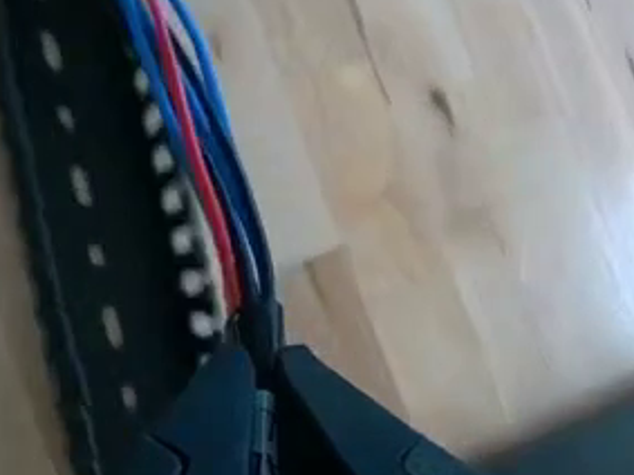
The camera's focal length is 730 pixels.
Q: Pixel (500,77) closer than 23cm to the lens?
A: nope
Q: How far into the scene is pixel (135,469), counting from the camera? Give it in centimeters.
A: around 6cm
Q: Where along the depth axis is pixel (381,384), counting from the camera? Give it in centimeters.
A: around 28cm
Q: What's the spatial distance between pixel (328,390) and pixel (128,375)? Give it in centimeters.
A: around 16cm
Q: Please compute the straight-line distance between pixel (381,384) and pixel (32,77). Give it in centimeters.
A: around 17cm
